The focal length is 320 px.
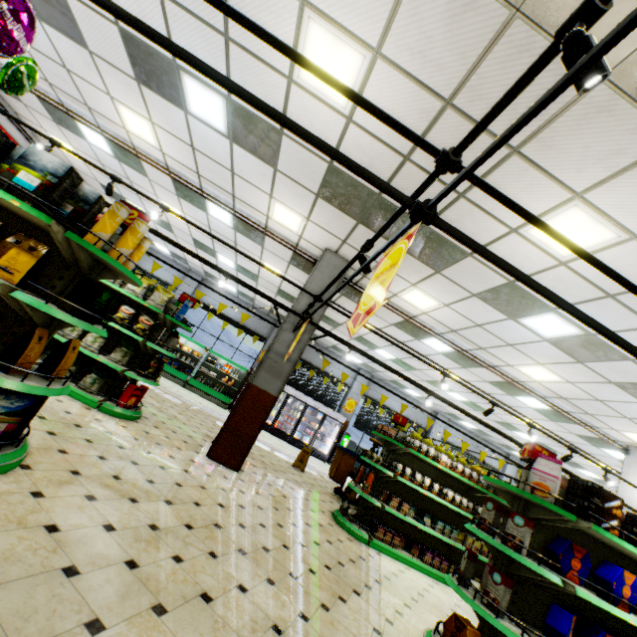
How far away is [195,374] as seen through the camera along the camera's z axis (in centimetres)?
1523

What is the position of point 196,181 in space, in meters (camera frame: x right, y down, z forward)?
(-2.88, -3.24, 7.54)

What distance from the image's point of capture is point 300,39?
3.50 metres

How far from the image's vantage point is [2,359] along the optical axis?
2.49 meters

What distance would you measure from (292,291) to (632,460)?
11.1 m

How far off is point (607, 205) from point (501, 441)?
16.5 m

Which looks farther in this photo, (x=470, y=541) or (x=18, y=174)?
(x=470, y=541)

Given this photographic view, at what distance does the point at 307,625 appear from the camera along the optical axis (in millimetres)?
2768

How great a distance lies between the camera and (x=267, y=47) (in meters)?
3.76

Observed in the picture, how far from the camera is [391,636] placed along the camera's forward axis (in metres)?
3.32

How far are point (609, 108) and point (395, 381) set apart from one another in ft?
47.0

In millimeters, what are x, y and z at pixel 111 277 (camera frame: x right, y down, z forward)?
(-2192, -438, 3381)

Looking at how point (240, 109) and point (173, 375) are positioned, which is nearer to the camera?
point (240, 109)

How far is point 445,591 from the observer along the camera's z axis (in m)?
5.71

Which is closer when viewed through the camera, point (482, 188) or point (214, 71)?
point (214, 71)

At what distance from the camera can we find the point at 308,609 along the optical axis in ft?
9.85

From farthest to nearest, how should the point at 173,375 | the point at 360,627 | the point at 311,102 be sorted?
1. the point at 173,375
2. the point at 311,102
3. the point at 360,627

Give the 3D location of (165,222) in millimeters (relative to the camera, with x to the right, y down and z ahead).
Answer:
(-5426, -3411, 11312)

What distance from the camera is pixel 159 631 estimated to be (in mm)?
1969

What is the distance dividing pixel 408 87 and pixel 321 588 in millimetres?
5532

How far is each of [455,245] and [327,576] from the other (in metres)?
5.01

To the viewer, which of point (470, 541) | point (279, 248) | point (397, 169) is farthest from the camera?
point (279, 248)

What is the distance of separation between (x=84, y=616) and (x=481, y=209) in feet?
17.7
